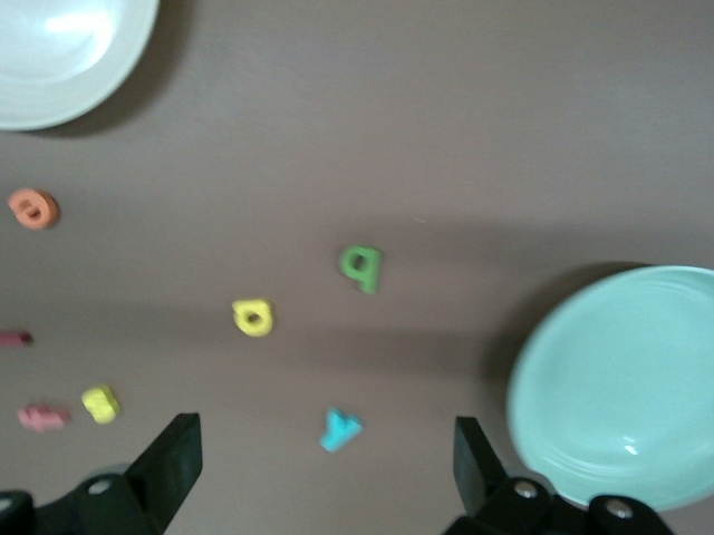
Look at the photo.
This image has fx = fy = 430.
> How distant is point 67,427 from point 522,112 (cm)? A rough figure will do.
about 42 cm
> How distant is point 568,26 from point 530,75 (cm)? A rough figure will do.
about 4 cm
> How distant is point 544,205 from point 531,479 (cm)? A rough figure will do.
about 23 cm
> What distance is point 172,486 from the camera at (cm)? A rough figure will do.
about 13 cm
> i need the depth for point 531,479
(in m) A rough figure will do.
about 0.11 m
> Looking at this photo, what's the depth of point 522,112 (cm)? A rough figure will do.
about 29 cm
